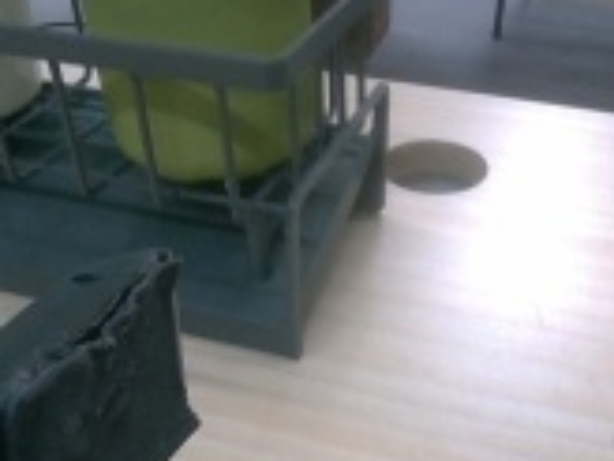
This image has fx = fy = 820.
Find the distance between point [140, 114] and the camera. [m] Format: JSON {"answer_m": 0.259}
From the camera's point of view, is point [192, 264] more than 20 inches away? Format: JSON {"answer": false}
